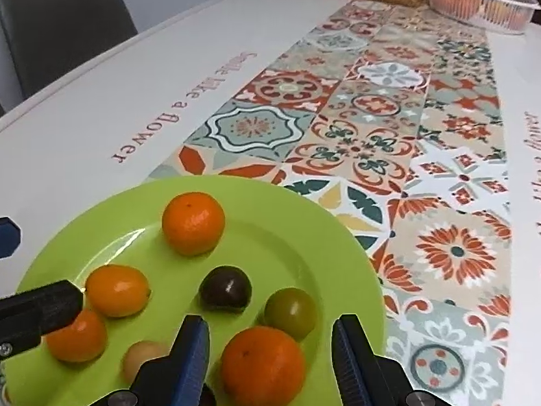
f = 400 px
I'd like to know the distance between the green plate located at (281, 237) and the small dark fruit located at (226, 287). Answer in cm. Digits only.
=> 5.6
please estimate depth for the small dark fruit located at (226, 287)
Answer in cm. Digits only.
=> 21.2
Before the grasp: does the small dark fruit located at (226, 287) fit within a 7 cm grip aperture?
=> yes
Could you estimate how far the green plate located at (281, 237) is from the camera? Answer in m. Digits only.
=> 0.253
